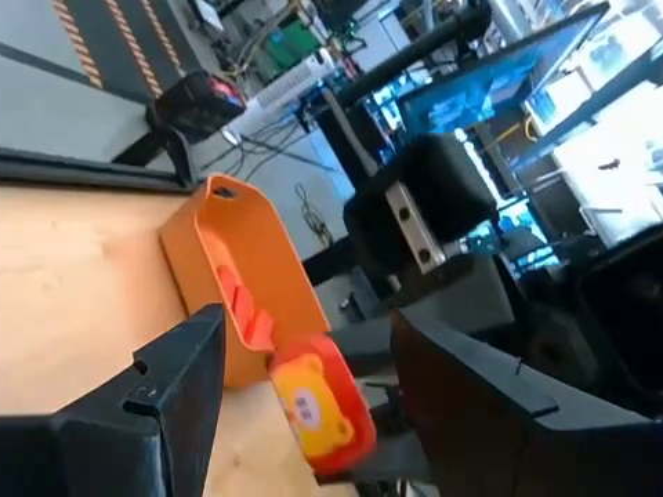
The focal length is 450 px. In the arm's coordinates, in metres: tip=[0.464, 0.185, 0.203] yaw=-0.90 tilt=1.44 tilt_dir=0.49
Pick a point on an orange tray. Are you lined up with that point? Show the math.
Orange tray: pixel (245, 282)
Spot straight below the gripper: left of the image
Error right in the image: about 0.168 m
Error up in the image: about 0.343 m
Image right, in the arm's axes = (cos(yaw), sin(yaw)) = (cos(-0.90), sin(-0.90)) = (0.622, -0.783)
Image up, in the arm's axes = (-sin(yaw), cos(yaw)) = (0.783, 0.622)
Move = error right * image right + error up * image up = 0.168 * (0.622, -0.783) + 0.343 * (0.783, 0.622) = (0.373, 0.082) m
Target = tip + move = (0.464, 0.185) + (0.373, 0.082) = (0.837, 0.267) m
Length of the move = sqrt(0.373^2 + 0.082^2) = 0.382 m
Lined up (within 0.02 m)? 0.382 >= 0.02, so no
